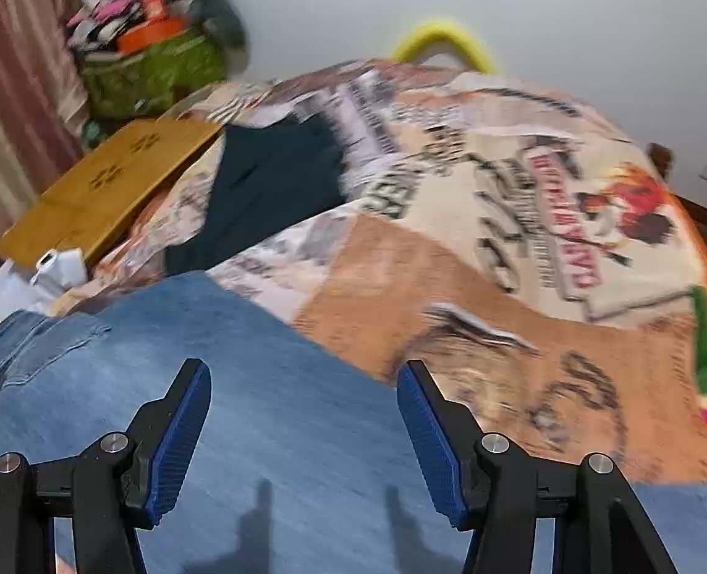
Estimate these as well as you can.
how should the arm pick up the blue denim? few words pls Pinch a fold and lift slowly
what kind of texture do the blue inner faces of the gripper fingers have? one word Ridged
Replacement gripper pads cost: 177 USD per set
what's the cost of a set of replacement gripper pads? A set of replacement gripper pads costs 177 USD.
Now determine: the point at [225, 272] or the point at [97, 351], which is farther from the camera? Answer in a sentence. Between the point at [225, 272] and the point at [97, 351], the one lying at greater depth is the point at [225, 272].
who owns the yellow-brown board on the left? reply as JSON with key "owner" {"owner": "can't tell from the photo"}
